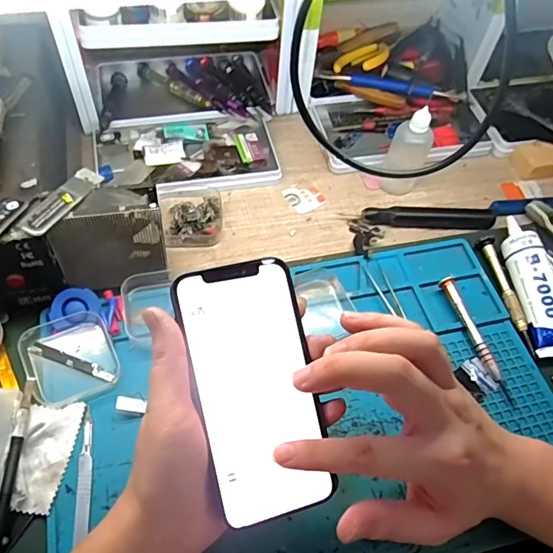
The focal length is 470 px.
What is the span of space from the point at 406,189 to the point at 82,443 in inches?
14.95

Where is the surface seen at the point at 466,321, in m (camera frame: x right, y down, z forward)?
(0.154, 0.039, 0.392)

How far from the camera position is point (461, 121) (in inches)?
21.73

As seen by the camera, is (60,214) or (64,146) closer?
(60,214)

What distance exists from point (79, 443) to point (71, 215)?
15.7 cm

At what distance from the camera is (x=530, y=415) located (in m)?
0.354

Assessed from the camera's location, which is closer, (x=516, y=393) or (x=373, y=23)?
(x=516, y=393)

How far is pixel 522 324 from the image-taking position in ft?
1.306

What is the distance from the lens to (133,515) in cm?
22.5

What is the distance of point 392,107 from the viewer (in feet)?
1.767

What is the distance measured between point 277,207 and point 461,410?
0.277m

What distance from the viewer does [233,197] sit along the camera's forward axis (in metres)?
0.474

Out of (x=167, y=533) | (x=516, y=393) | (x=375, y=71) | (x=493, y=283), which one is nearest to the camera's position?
(x=167, y=533)

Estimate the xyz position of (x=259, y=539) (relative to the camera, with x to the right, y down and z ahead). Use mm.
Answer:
(-11, 171, 284)

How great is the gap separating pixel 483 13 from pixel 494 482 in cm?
48.1

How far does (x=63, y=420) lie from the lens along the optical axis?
318mm

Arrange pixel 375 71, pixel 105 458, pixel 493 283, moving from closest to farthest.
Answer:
1. pixel 105 458
2. pixel 493 283
3. pixel 375 71

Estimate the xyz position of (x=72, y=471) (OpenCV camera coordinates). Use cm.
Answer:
(-13.9, 13.3, 30.0)

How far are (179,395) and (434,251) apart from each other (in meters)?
0.293

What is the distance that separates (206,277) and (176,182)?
22.2 centimetres

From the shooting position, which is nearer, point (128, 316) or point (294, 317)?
point (294, 317)

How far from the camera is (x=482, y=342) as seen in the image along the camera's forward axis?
1.242ft

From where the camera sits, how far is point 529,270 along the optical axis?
412 millimetres
